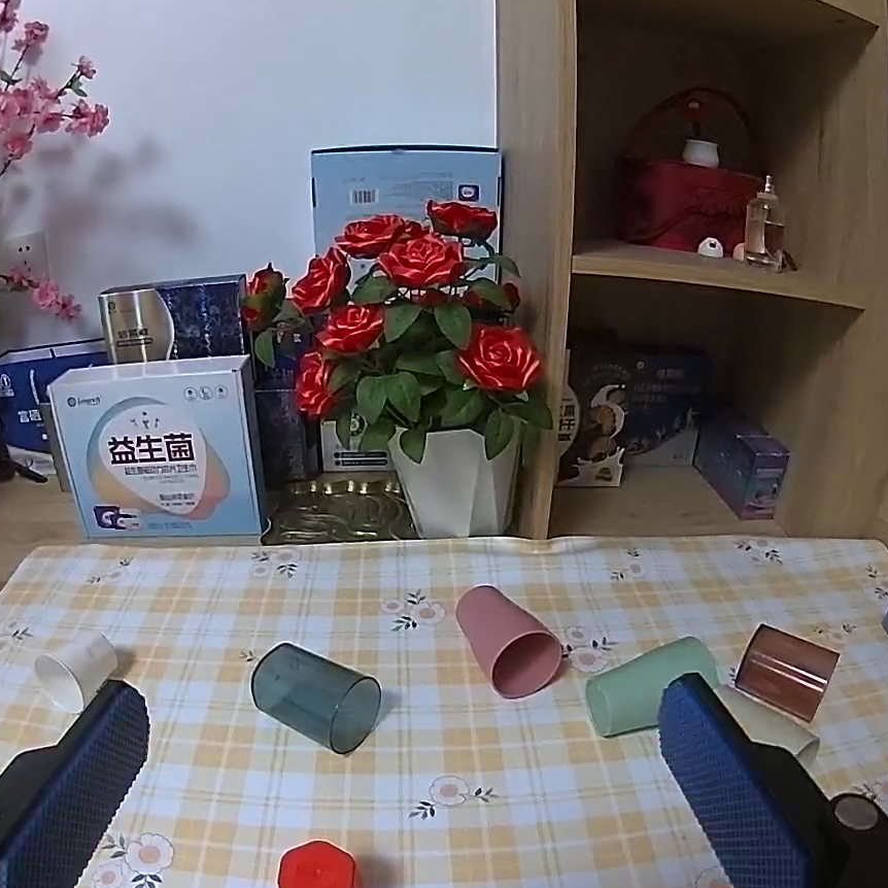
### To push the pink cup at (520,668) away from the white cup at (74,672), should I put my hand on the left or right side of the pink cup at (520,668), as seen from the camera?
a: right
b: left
b

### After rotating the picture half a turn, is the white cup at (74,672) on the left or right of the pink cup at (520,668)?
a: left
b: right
b

